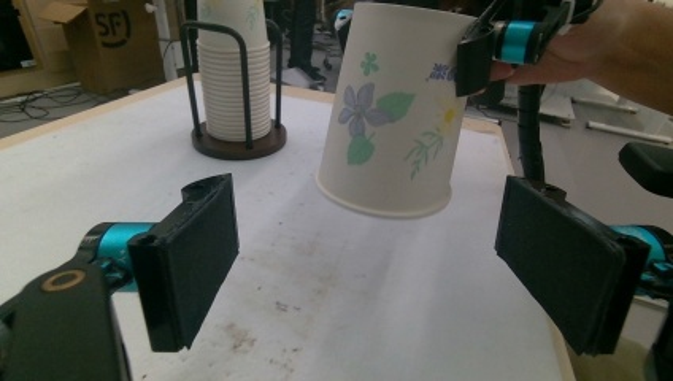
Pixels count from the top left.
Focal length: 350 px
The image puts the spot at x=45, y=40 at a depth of 2.11 meters.
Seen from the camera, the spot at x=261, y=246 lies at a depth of 0.26 meters.
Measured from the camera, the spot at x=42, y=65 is 2.13 meters away.
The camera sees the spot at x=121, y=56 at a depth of 2.18 meters.
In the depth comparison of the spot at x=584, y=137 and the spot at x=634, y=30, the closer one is the spot at x=634, y=30.
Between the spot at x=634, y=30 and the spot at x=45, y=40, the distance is 2.86 meters.
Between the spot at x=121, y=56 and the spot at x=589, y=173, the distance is 2.89 meters.
